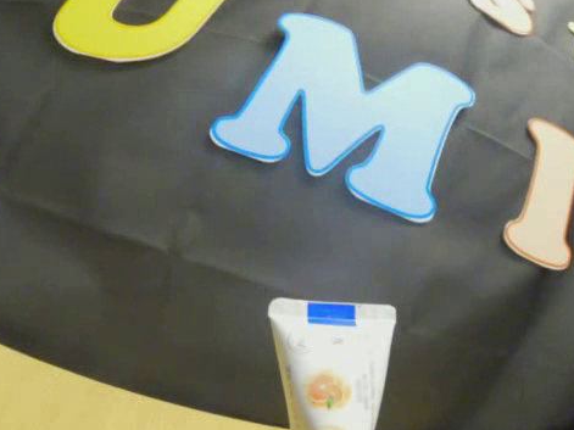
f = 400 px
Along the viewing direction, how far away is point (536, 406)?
79.9 centimeters
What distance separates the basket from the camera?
not in frame
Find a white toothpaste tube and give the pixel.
(333, 386)
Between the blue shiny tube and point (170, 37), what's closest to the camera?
no blue shiny tube in view
